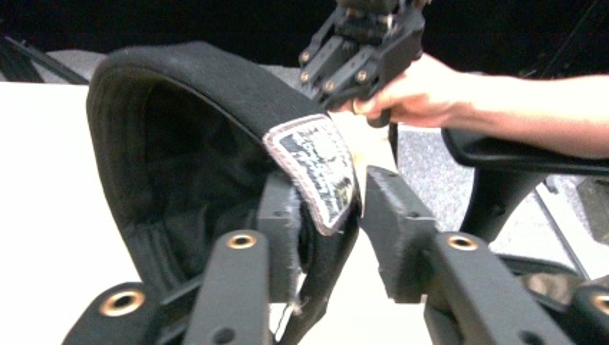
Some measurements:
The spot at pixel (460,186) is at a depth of 1252 mm.
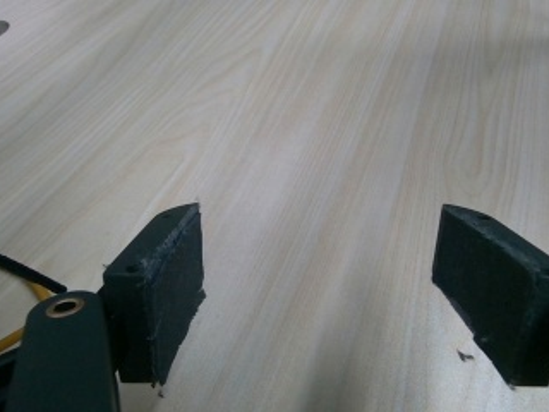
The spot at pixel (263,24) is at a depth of 319 mm.
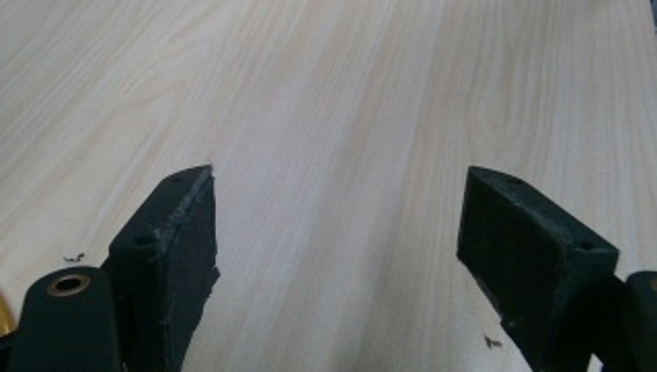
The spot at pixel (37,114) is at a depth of 227 mm.
